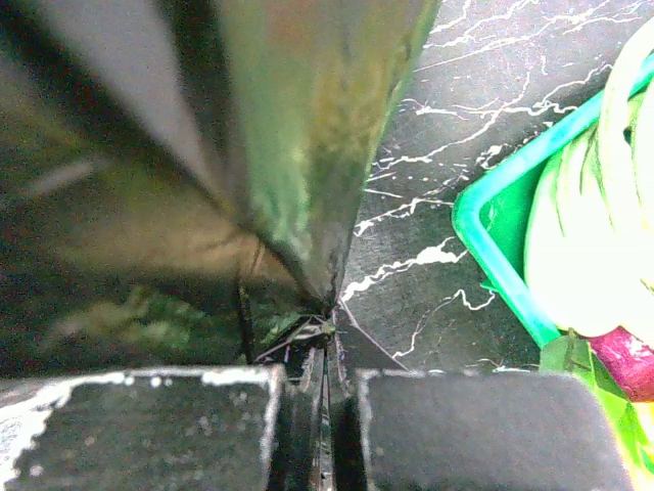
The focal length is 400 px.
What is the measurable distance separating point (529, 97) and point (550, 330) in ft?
0.533

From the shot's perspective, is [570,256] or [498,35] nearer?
[570,256]

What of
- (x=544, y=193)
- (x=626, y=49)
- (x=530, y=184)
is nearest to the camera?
(x=626, y=49)

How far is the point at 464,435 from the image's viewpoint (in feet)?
0.102

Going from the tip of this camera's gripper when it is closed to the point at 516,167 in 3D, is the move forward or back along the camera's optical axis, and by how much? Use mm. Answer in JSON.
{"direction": "forward", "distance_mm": 67}

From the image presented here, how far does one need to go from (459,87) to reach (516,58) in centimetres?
4.5

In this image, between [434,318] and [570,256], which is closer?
[570,256]

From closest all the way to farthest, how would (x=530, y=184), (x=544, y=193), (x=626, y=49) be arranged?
(x=626, y=49)
(x=544, y=193)
(x=530, y=184)

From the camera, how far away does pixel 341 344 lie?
0.094 meters

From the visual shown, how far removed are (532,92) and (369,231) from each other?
15.0 centimetres

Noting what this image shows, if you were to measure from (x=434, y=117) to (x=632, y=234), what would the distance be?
0.140 metres

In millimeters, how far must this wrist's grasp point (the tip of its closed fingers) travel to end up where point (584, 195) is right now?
151

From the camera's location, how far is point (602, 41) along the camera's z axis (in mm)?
276

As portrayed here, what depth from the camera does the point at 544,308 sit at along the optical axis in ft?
0.730

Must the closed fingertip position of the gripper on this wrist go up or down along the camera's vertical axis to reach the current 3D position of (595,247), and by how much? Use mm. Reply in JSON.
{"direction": "up", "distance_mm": 21}

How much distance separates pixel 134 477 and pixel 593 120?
0.259m

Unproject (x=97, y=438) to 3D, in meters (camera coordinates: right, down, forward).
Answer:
(-0.018, 0.015, 0.031)

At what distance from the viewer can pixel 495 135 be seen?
0.278 meters

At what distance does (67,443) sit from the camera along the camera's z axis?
0.101 ft

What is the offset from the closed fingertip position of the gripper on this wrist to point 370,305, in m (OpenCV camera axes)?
(0.029, 0.020, 0.132)

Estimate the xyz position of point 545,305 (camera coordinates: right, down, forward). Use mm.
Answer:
(119, 31, 222)

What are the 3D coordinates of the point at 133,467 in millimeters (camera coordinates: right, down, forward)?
(-15, 16, 30)

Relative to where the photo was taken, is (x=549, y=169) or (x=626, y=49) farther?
(x=549, y=169)

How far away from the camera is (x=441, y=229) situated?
0.919 ft

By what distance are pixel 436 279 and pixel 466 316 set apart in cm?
3.4

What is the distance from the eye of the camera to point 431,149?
0.278 metres

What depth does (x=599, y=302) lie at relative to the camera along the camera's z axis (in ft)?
0.670
